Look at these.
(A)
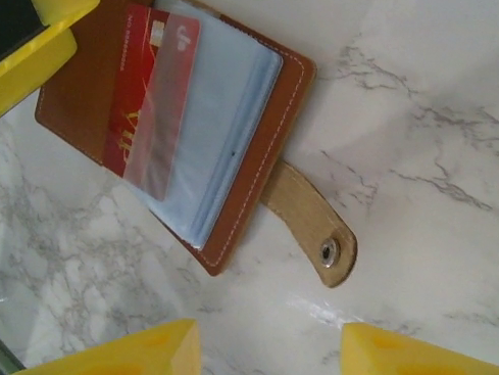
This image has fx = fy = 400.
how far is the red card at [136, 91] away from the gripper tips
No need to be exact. 15 cm
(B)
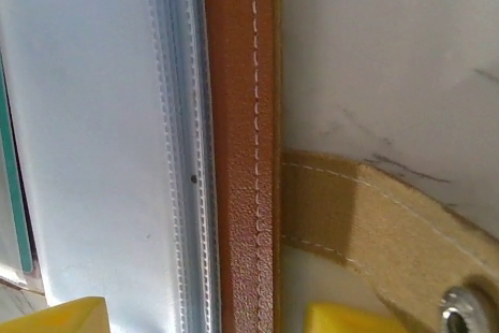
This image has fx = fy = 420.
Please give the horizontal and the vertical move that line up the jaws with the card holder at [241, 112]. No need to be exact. 1 cm to the right; 5 cm up
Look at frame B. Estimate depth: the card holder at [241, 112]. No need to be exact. 8 cm
